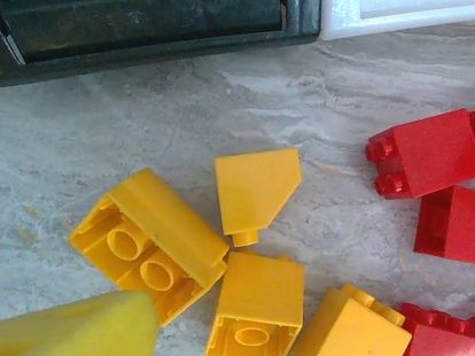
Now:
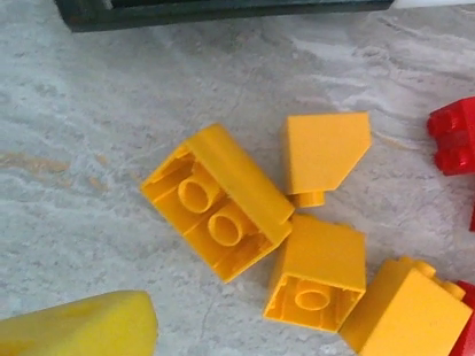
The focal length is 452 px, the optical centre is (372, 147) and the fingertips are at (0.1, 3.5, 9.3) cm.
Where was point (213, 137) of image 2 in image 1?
[139, 185]
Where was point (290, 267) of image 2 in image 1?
[225, 308]
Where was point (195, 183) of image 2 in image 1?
[123, 232]
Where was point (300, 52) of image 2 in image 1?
[233, 87]
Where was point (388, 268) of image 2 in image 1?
[331, 296]
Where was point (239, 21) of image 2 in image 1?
[168, 60]
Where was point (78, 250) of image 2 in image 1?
[10, 304]
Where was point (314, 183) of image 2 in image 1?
[246, 222]
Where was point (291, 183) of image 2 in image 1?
[223, 224]
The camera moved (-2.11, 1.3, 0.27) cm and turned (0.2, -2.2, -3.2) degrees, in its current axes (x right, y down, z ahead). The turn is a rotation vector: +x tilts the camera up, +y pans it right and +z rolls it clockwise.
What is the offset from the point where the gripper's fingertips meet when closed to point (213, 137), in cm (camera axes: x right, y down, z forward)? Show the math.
Same point in image 1: (139, 185)
Lens distortion: small
Without the rotation = (139, 185) rotated by (-0.2, 2.2, 3.2) degrees = (159, 174)
Shift in x = 159 - 213 = -54 px
Pixels from centre = 159 - 372 = -213 px
Depth = (focal length × move right - pixels from centre × move ahead) / shift = (452 × (-2.11) - (-213) × 0.27) / (-54) = (-953.72 - (-57.51)) / (-54) = -896.21 / (-54) = 16.6 cm
Right of the camera = (x - centre x) × depth / focal length = (213 - 372) × 16.6 / 452 = -5.8 cm
Down from the camera = (y - centre y) × depth / focal length = (137 - 147) × 16.6 / 452 = -0.4 cm
Offset = (right, down, depth) - fingertips = (-5.8, -0.4, 16.6) - (0.1, 3.5, 9.3) = (-5.9, -3.9, 7.3) cm
Between the fingers? no
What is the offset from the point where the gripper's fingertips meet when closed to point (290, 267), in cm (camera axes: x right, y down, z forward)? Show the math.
Same point in image 1: (225, 308)
Lens distortion: small
Without the rotation = (225, 308) rotated by (-0.2, 2.2, 3.2) degrees = (235, 300)
Shift in x = 235 - 290 = -55 px
Pixels from centre = 235 - 372 = -137 px
Depth = (focal length × move right - pixels from centre × move ahead) / shift = (452 × (-2.11) - (-137) × 0.27) / (-55) = (-953.72 - (-36.99)) / (-55) = -916.73 / (-55) = 16.7 cm
Right of the camera = (x - centre x) × depth / focal length = (290 - 372) × 16.7 / 452 = -3.0 cm
Down from the camera = (y - centre y) × depth / focal length = (267 - 147) × 16.7 / 452 = 4.4 cm
Offset = (right, down, depth) - fingertips = (-3.0, 4.4, 16.7) - (0.1, 3.5, 9.3) = (-3.1, 0.9, 7.4) cm
Between the fingers? no
